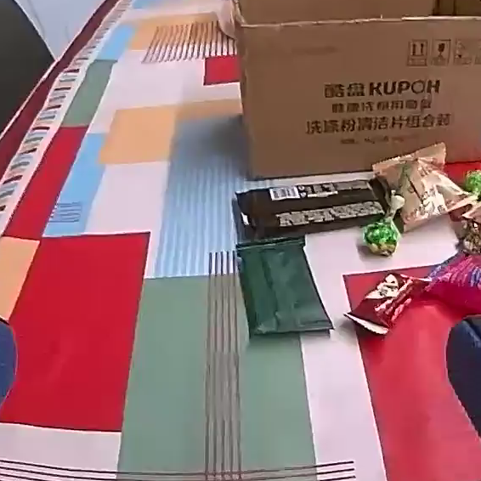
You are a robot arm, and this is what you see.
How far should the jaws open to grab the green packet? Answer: 2.0 in
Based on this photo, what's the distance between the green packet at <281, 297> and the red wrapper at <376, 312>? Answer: 2.6 in
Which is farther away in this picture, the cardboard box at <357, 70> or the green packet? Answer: The cardboard box
